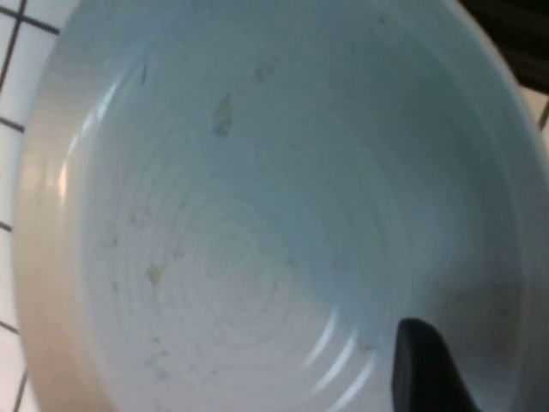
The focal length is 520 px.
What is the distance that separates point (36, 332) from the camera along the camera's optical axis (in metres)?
0.231

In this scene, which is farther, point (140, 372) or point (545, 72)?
point (140, 372)

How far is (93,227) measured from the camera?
226mm

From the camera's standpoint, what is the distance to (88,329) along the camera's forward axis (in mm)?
233

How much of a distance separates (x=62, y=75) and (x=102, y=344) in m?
0.117

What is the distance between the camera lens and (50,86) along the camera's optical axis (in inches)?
8.51

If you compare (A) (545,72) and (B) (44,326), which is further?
(B) (44,326)

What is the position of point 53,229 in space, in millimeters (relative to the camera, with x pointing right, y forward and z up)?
(-94, 229, -8)

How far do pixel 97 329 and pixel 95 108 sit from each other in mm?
97

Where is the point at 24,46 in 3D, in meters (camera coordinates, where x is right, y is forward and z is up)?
(-0.108, 0.232, 0.073)

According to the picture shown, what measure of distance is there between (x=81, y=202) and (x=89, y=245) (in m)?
0.019

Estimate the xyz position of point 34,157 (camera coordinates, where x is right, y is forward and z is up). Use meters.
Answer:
(-0.099, 0.223, 0.023)

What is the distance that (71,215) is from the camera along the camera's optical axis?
22.8 cm

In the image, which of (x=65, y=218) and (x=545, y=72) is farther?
(x=65, y=218)

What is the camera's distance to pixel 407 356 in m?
0.096

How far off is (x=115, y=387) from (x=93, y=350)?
1.9 centimetres

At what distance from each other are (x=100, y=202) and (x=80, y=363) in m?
0.074

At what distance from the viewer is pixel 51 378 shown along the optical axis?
0.232 metres

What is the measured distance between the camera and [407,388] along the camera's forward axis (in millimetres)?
88

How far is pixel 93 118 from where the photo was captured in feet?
0.722
